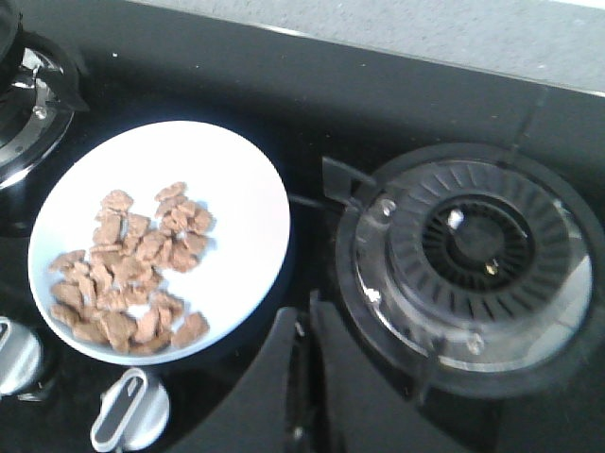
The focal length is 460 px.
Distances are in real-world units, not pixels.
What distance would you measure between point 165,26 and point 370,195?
0.902 ft

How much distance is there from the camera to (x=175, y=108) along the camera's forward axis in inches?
16.04

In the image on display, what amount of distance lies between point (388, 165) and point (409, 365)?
0.473 feet

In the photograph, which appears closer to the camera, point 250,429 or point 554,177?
point 250,429

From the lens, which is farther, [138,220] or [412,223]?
[138,220]

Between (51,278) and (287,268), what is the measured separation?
0.17 metres

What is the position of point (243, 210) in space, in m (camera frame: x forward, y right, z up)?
(0.350, -0.042, 0.004)

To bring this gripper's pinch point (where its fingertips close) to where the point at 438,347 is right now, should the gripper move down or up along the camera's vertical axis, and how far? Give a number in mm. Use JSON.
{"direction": "down", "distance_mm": 51}

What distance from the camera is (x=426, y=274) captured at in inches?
11.40

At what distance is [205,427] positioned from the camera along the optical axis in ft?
0.22

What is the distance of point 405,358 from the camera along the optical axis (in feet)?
0.95

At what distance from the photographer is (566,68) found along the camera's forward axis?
1.316 feet

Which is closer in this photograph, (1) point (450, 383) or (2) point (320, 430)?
(2) point (320, 430)

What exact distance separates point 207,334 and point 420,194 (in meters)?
0.17

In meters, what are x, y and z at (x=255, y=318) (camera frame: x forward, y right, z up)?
(0.316, -0.030, -0.070)

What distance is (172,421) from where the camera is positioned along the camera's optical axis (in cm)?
29.1

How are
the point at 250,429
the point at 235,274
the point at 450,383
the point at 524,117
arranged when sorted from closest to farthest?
the point at 250,429, the point at 450,383, the point at 235,274, the point at 524,117

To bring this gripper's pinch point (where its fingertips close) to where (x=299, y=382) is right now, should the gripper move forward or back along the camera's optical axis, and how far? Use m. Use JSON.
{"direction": "back", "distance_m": 0.033}

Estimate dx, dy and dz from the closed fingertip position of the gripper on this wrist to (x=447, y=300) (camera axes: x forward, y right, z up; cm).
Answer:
(16.7, 8.7, -2.0)

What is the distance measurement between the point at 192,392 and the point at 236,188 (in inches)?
5.83

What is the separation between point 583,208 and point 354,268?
0.536 ft

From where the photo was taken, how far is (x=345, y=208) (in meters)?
0.35

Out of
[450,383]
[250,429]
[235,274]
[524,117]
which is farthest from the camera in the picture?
[524,117]

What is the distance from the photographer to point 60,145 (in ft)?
1.30

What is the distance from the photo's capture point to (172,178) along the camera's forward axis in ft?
1.21

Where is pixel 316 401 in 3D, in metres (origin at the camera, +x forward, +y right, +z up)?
(0.093, 0.003, -0.037)

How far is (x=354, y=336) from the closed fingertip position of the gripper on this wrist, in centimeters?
19.8
